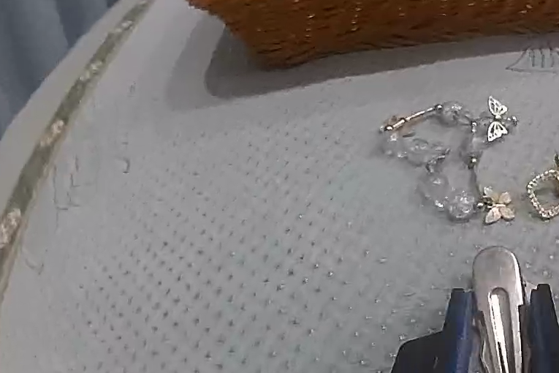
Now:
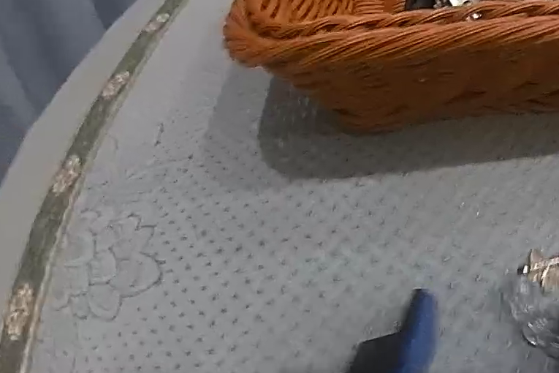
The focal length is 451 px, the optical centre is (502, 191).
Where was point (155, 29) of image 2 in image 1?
[121, 31]
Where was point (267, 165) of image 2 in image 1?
[210, 94]
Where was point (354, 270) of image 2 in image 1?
[263, 138]
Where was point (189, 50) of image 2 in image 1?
[151, 40]
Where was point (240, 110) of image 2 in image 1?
[192, 68]
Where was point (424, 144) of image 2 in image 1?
[320, 69]
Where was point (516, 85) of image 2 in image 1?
[380, 19]
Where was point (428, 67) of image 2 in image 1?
[316, 4]
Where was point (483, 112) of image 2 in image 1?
[363, 45]
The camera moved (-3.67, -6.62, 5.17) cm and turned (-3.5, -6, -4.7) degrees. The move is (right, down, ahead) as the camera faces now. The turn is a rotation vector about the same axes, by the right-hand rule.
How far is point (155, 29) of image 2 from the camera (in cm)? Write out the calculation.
Match in image 1: (121, 31)
Lens distortion: too large to triangulate
Depth ≈ 25.7 cm
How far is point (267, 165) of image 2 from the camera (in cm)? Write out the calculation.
Match in image 1: (210, 94)
Lens distortion: too large to triangulate
Depth ≈ 16.0 cm
